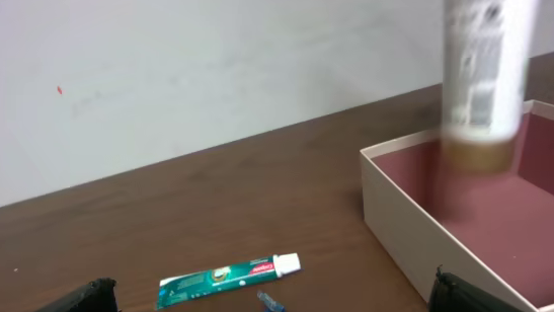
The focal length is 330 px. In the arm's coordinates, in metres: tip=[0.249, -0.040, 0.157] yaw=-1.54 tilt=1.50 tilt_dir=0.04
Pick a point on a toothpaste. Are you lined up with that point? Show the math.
Toothpaste: at (188, 287)
Spot straight below the gripper: below the picture
Error right in the picture ≈ -0.107 m
Error up in the picture ≈ 0.156 m
Picture right, in the arm's axes = (cos(yaw), sin(yaw)) = (cos(-1.54), sin(-1.54)) = (0.031, -1.000)
Picture up, in the arm's axes = (-sin(yaw), cos(yaw)) = (1.000, 0.031)
Move = error right × picture right + error up × picture up = -0.107 × (0.031, -1.000) + 0.156 × (1.000, 0.031) = (0.153, 0.112) m
Target = tip + move = (0.249, -0.040) + (0.153, 0.112) = (0.402, 0.072) m
Length of the move = √(0.153² + 0.112²) = 0.190 m
Lined up (within 0.02 m)? 0.190 ≥ 0.02, so no
